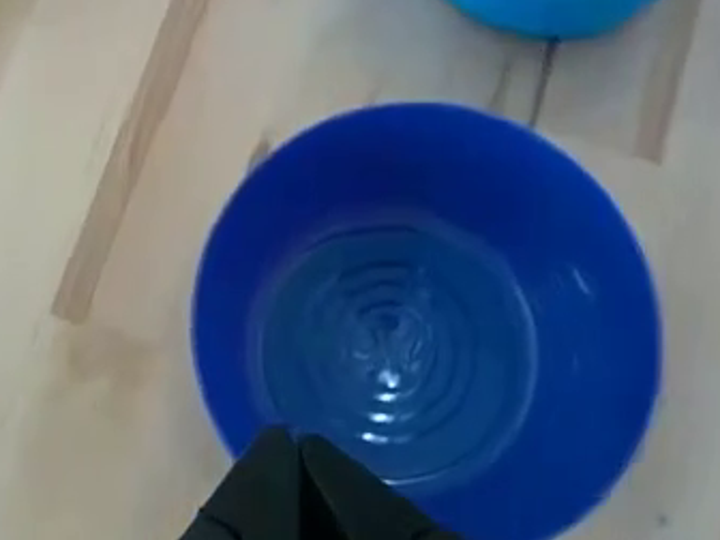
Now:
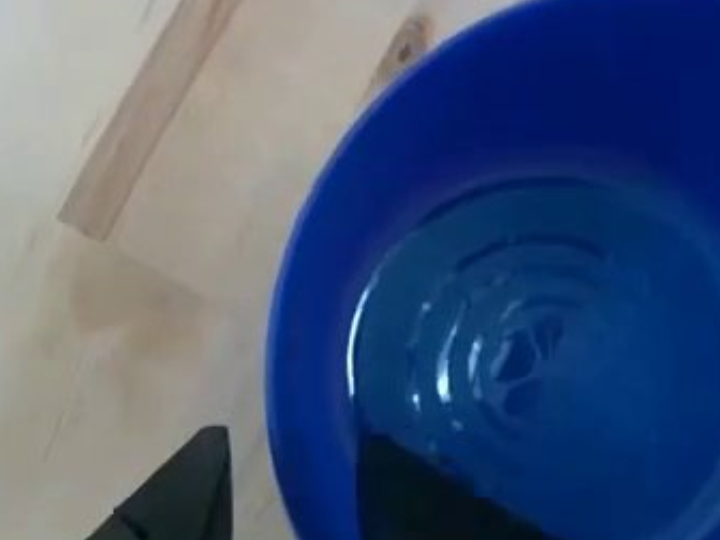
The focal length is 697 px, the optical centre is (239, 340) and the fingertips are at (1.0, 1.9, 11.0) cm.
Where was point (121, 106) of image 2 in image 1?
[83, 229]
